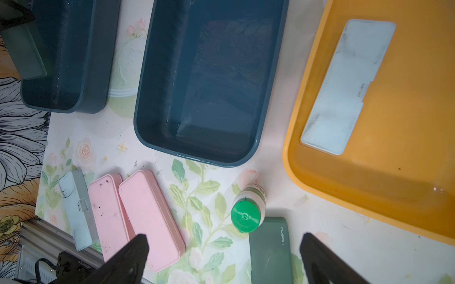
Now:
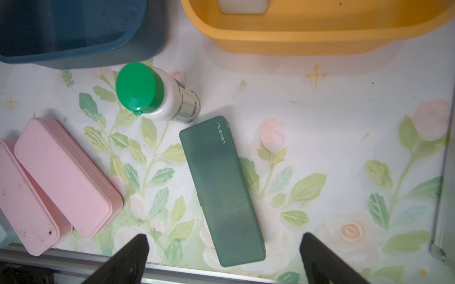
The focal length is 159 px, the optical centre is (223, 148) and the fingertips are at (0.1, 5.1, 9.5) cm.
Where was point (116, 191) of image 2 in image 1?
[182, 240]
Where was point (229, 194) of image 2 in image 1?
[278, 282]
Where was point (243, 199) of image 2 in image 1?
out of view
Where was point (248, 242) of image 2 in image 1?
out of view
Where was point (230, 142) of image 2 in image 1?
[287, 243]
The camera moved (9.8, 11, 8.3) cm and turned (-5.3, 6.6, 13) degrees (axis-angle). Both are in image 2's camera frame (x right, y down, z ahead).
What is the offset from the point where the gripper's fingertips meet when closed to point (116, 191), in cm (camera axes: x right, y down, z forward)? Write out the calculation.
In image 1: (182, 240)
Lens distortion: small
Corrected for the turn = (182, 240) rotated by (5.3, -6.6, -13) degrees = (185, 232)
Parallax in x = 185 - 116 = 69 px
Pixels from centre = 185 - 223 = -38 px
Depth = (focal length * move right - pixels from centre * move ahead) / parallax = (159 * 9.8 - (-38) * 8.3) / 69 = (1558.2 - (-315.4)) / 69 = 1873.6 / 69 = 27.2 cm
Right of the camera: about -18.2 cm
Down from the camera: about 6.9 cm
Offset = (right, down, depth) - fingertips = (-18.2, 6.9, 27.2) - (0.1, 5.1, 9.5) = (-18.3, 1.8, 17.7) cm
If I closed now, would that point be between the fingertips? no
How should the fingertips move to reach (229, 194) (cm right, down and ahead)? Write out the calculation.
In image 1: (278, 282)
Lens distortion: small
Corrected for the turn = (278, 282) rotated by (5.3, -6.6, -13) degrees = (279, 242)
Parallax in x = 279 - 229 = 50 px
Pixels from centre = 279 - 223 = 56 px
Depth = (focal length * move right - pixels from centre * move ahead) / parallax = (159 * 9.8 - 56 * 8.3) / 50 = (1558.2 - 464.8) / 50 = 1093.4 / 50 = 21.9 cm
Right of the camera: about 0.9 cm
Down from the camera: about 6.0 cm
Offset = (right, down, depth) - fingertips = (0.9, 6.0, 21.9) - (0.1, 5.1, 9.5) = (0.8, 0.9, 12.4) cm
If I closed now, would that point be between the fingertips? no
